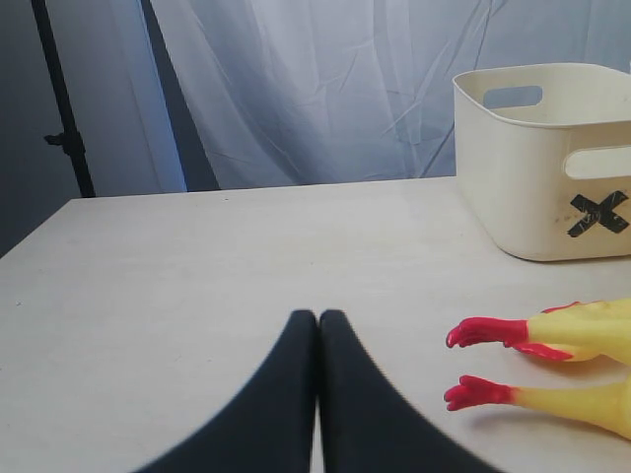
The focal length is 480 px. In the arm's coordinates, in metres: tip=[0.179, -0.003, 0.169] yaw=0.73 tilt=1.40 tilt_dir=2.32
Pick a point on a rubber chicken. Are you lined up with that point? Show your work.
Rubber chicken: at (575, 332)
Where the gripper would land if lowered straight down: below the image
Offset right in the image ≈ 0.176 m
Offset up in the image ≈ 0.180 m
Image right, in the arm's axes = (cos(yaw), sin(yaw)) = (cos(0.73), sin(0.73)) = (0.745, 0.667)
Image up, in the arm's axes = (-sin(yaw), cos(yaw)) = (-0.667, 0.745)
Move = offset right × image right + offset up × image up = 0.176 × (0.745, 0.667) + 0.180 × (-0.667, 0.745) = (0.011, 0.251) m
New position = tip + move = (0.179, -0.003) + (0.011, 0.251) = (0.190, 0.248) m
Length of the move = √(0.011² + 0.251²) = 0.251 m
Lined up (within 0.02 m)? 0.251 ≥ 0.02, so no
